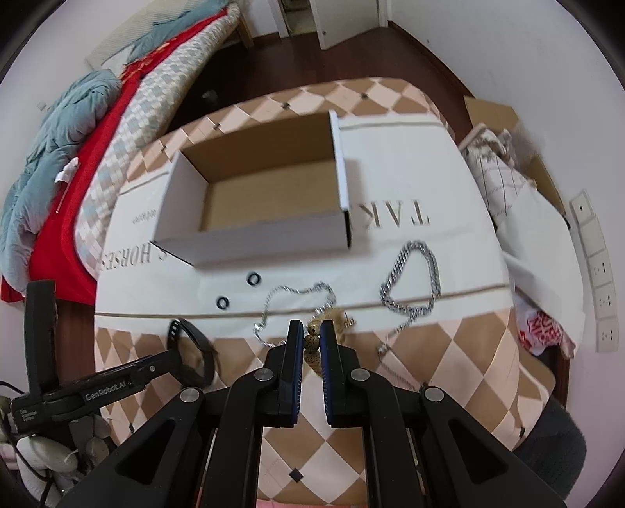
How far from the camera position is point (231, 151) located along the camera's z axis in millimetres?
242

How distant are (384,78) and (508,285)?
1.209 ft

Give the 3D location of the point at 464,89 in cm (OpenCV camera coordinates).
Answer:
(75.9, -87.1, 76.1)

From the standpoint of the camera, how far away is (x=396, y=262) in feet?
0.707

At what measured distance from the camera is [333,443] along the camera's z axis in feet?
0.578

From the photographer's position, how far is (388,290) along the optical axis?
0.210 meters

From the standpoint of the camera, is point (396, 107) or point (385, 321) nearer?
point (385, 321)

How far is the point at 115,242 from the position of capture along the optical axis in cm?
30.7

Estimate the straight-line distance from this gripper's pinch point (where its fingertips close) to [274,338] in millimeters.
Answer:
98

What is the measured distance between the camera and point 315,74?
103.8cm

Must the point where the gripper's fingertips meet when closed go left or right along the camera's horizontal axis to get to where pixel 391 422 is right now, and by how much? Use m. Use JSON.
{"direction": "right", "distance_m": 0.022}

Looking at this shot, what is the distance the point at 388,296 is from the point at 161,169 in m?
0.399

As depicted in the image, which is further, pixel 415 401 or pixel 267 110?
pixel 267 110

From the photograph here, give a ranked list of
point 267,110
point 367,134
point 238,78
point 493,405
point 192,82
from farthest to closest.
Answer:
point 238,78, point 192,82, point 267,110, point 367,134, point 493,405

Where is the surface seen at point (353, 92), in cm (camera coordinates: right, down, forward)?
(6.7, -27.2, 30.1)

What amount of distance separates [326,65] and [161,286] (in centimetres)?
147.8

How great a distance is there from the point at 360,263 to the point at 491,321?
0.473ft

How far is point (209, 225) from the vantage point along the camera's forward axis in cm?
26.8

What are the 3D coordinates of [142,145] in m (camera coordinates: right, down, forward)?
(-0.421, -0.302, 0.438)

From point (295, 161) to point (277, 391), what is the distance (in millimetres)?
253

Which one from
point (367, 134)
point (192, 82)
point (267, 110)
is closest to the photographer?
point (367, 134)

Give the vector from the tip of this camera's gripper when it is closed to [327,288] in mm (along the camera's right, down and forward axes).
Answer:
(14, -16, 91)

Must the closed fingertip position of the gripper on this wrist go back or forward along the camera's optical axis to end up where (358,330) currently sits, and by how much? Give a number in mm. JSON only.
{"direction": "forward", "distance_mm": 75}

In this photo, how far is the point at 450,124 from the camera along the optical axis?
0.795 metres

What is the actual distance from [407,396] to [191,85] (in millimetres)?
1057

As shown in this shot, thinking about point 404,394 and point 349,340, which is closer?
point 404,394

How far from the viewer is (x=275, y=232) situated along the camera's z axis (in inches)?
7.45
